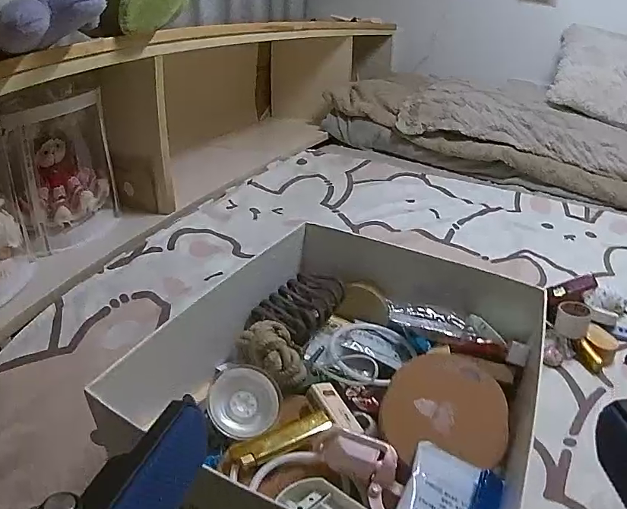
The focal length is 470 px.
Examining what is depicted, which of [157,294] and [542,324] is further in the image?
[157,294]

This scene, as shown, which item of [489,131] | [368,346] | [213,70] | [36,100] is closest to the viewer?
[368,346]

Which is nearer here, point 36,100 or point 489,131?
point 36,100

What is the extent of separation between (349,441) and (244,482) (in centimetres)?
8.0

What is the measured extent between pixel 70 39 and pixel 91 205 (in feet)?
0.88

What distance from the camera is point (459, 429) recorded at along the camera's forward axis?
303mm

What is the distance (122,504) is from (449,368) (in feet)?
1.04

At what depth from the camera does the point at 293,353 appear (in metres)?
0.37

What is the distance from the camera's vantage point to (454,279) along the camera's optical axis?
0.44 meters

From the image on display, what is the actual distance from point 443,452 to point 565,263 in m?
0.51

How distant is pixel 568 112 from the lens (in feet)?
3.32

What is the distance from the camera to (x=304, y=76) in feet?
4.05

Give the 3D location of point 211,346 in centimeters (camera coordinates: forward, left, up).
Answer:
(38.9, 8.9, -7.7)

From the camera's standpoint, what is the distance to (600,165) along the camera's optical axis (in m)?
0.90

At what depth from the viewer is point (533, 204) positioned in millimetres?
867

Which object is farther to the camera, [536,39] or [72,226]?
[536,39]

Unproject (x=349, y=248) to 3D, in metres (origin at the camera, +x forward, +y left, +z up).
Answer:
(0.485, -0.038, 0.007)

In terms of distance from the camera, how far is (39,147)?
1.992 feet

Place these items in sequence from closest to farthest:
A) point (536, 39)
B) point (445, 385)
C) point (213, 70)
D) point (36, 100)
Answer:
point (445, 385)
point (36, 100)
point (213, 70)
point (536, 39)

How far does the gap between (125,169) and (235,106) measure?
0.57 meters

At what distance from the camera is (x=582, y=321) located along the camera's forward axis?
46.6 cm

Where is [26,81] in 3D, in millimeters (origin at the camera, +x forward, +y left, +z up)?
(426, 330, 190)

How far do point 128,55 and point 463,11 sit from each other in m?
1.12
